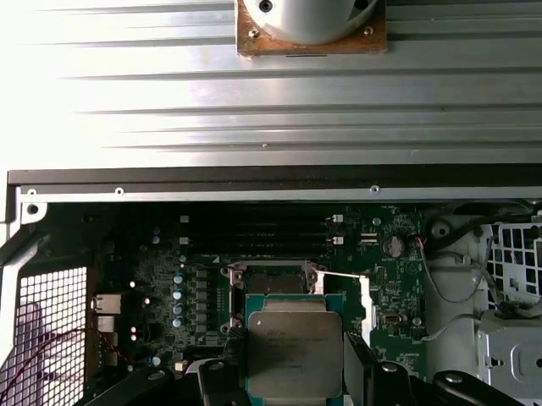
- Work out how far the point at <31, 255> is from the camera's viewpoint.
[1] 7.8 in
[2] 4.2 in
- [1] 7.8 in
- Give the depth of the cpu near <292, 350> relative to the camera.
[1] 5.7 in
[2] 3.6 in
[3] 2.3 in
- [1] 5.7 in
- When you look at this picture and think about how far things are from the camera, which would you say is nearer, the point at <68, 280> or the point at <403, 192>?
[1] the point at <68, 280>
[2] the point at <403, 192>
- [2] the point at <403, 192>
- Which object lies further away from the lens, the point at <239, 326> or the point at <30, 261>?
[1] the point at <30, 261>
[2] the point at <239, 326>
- [2] the point at <239, 326>
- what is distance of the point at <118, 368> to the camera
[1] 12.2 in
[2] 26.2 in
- [1] 12.2 in
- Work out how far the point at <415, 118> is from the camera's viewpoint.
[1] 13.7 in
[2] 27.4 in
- [1] 13.7 in
